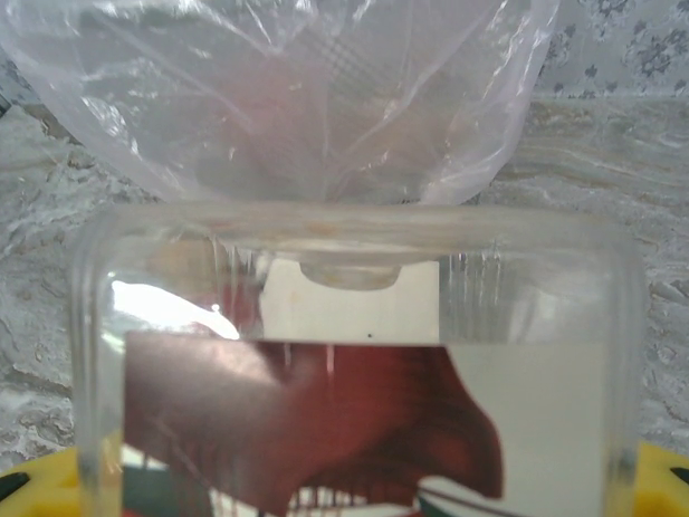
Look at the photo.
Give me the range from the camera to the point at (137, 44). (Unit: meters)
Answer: Around 0.121 m
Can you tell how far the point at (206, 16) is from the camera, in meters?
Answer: Around 0.114 m
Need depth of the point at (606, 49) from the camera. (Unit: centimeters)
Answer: Around 43.3 cm
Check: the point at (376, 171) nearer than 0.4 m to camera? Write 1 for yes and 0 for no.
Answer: 1
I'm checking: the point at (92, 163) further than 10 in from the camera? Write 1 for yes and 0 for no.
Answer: 1
